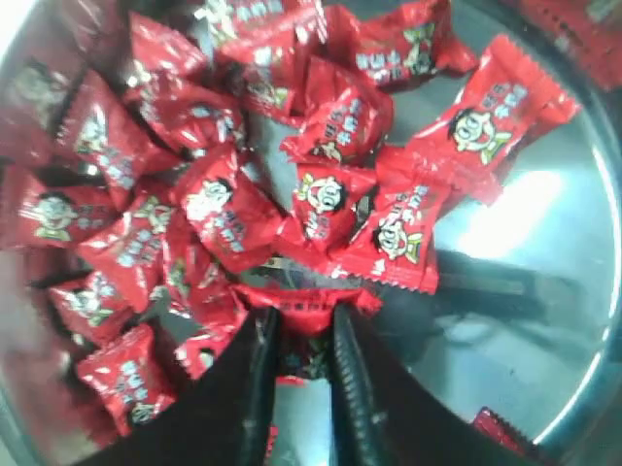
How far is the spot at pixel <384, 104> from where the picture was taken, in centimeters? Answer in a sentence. The camera is separated from the spot at pixel <384, 104> by 14.8 cm.
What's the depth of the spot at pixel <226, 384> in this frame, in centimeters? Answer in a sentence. The depth of the spot at pixel <226, 384> is 8.0 cm.
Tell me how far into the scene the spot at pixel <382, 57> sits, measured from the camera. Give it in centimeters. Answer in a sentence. In camera coordinates, the spot at pixel <382, 57> has a depth of 14.0 cm.
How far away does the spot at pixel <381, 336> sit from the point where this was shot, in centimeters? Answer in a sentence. The camera sees the spot at pixel <381, 336> at a depth of 16.5 cm.
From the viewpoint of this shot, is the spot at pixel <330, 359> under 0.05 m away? no
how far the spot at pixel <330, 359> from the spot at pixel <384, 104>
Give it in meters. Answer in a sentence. The spot at pixel <384, 104> lies at a distance from the spot at pixel <330, 359> of about 0.079 m.
